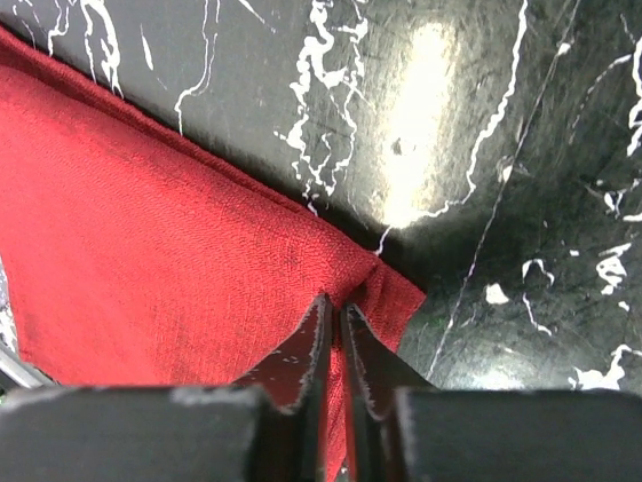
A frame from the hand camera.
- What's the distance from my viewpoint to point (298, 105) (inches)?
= 5.4
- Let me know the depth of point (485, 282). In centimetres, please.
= 12.5
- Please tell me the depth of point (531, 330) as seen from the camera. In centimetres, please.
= 12.3
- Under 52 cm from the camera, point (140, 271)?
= yes
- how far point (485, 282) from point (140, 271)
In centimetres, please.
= 15.6
